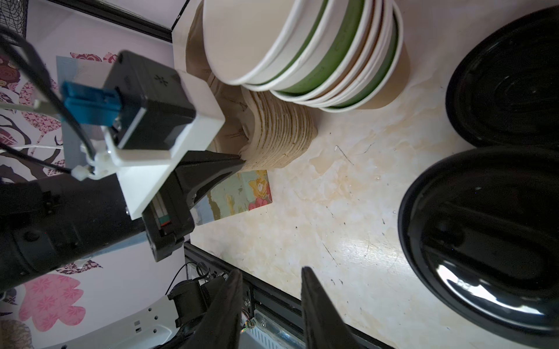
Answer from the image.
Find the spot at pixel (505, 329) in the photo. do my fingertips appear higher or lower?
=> Higher
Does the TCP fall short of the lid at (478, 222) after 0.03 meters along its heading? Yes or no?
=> No
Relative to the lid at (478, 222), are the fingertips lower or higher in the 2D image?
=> Lower
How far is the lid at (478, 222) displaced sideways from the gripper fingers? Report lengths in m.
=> 0.098 meters right
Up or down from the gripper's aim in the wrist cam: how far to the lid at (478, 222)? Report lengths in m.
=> 0.024 meters up
